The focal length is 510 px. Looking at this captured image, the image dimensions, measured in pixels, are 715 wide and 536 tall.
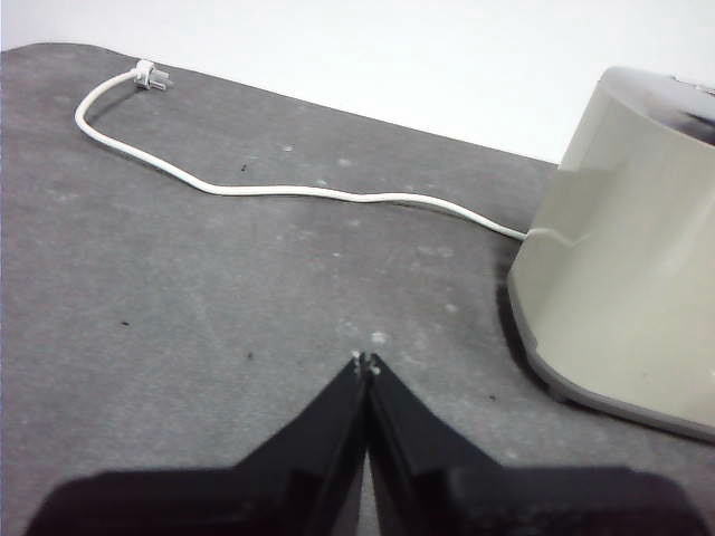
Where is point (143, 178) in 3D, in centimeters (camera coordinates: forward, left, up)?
(44.0, 19.2, 7.8)

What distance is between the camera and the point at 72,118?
1.660 feet

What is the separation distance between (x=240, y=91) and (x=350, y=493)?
27.54 inches

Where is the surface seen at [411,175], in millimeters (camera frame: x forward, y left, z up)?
(593, -54, 109)

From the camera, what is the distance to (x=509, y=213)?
56.5 cm

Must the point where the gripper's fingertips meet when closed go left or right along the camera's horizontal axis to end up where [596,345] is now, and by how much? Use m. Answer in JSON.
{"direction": "right", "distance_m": 0.128}

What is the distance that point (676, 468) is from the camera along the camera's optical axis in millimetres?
296

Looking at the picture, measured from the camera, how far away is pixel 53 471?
0.213 metres

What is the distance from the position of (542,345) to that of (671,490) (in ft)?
0.881

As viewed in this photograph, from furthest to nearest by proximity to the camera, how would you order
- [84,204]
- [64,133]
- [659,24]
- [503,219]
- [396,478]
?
1. [659,24]
2. [503,219]
3. [64,133]
4. [84,204]
5. [396,478]

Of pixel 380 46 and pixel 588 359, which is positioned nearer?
pixel 588 359

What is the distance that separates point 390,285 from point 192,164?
0.770 feet

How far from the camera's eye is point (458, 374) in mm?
321

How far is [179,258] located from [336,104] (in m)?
0.473

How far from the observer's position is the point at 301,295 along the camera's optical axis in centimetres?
35.3

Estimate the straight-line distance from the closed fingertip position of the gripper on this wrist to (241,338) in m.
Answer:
0.187

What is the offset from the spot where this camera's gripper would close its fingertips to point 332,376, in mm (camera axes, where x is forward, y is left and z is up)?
(162, 19, -36)

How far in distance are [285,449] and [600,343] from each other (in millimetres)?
243

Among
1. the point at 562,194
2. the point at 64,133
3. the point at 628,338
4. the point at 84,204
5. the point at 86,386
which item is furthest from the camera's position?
the point at 64,133

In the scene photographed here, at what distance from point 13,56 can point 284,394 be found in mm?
614

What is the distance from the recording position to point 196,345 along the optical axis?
0.291 meters

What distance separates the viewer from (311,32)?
2.310 feet

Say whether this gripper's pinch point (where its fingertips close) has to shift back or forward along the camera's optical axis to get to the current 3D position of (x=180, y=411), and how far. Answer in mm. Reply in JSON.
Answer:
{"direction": "forward", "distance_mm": 119}

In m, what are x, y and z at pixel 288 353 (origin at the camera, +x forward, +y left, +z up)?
(0.302, 0.046, -0.051)

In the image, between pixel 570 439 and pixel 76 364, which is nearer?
pixel 76 364

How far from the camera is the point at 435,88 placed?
734mm

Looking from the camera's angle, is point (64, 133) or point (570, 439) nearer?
point (570, 439)
